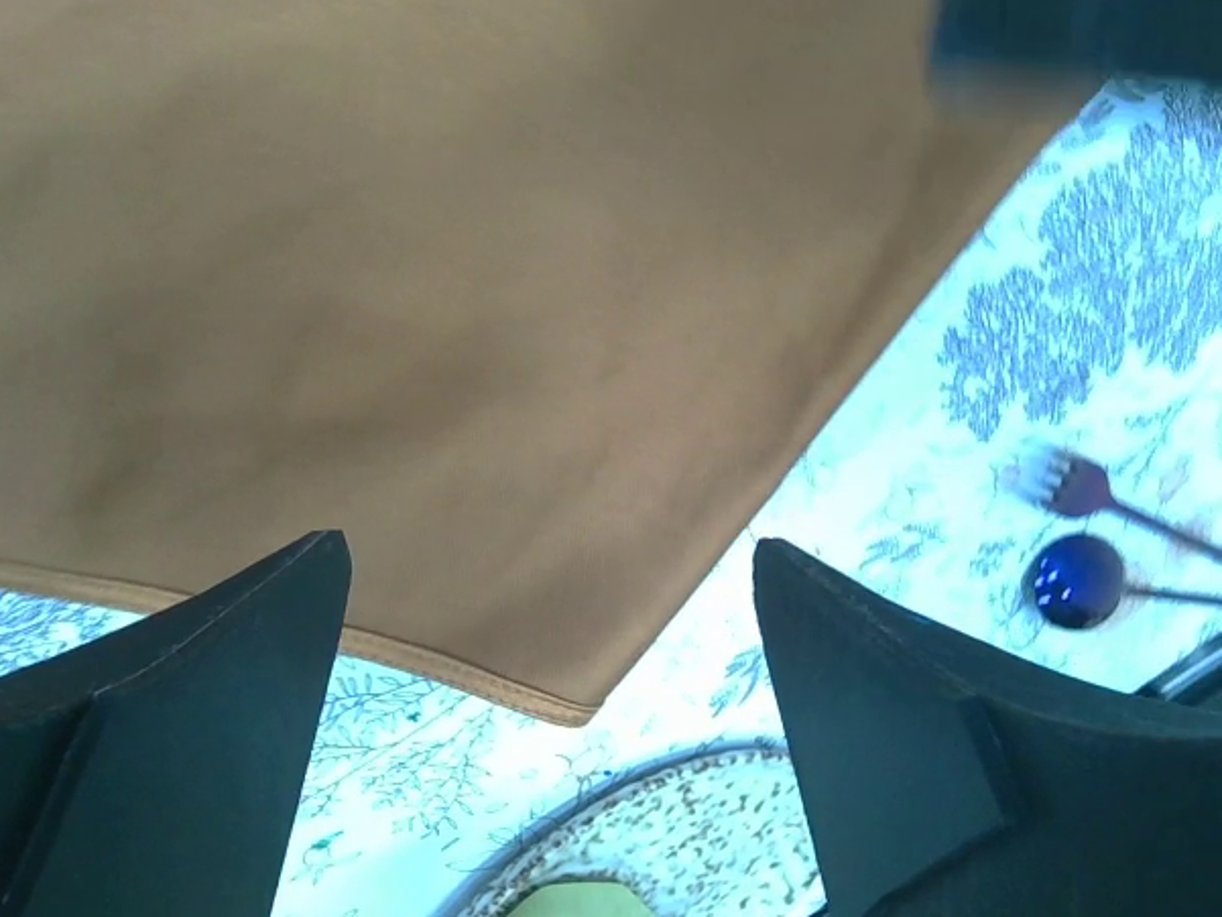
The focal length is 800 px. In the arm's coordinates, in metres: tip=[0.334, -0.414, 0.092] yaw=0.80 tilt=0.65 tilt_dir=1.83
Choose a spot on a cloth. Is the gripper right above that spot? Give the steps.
Cloth: at (493, 267)
Spot straight below the gripper: (456, 444)
Error right in the picture ≈ 0.010 m
Error up in the picture ≈ 0.046 m
Picture right, in the arm's axes = (cos(yaw), sin(yaw)) = (cos(0.80), sin(0.80)) = (0.697, 0.717)
Picture up, in the arm's axes = (-sin(yaw), cos(yaw)) = (-0.717, 0.697)
Move = error right × picture right + error up × picture up = 0.010 × (0.697, 0.717) + 0.046 × (-0.717, 0.697) = (-0.026, 0.039) m
New position = tip + move = (0.334, -0.414) + (-0.026, 0.039) = (0.308, -0.375) m
Length of the move = √((-0.026)² + 0.039²) = 0.047 m
Lined up (within 0.02 m)? 0.047 ≥ 0.02, so no
